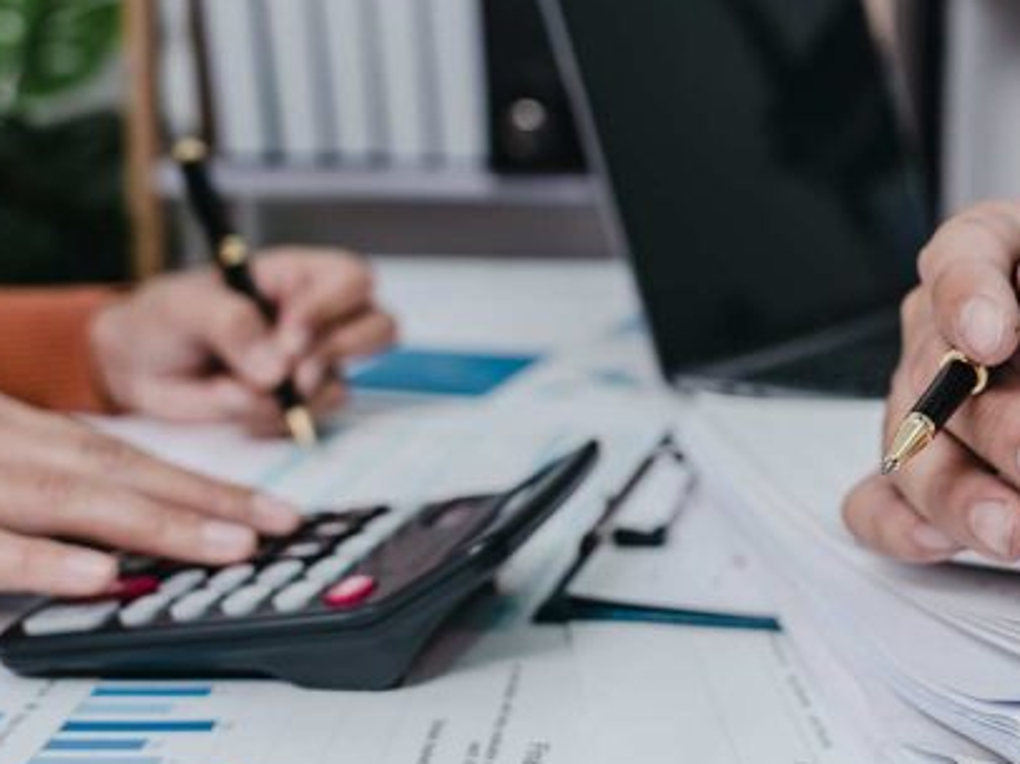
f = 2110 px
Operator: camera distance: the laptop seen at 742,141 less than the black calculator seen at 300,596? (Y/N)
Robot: N
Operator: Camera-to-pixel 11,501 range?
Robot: 58.6 cm
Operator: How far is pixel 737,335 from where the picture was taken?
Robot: 92.8 cm
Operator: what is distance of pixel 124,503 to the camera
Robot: 58.5 cm
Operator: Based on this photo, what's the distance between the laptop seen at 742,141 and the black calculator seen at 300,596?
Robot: 48.5 cm
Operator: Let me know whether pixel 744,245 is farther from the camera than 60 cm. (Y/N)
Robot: Y
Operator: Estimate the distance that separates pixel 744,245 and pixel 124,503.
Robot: 41.7 cm
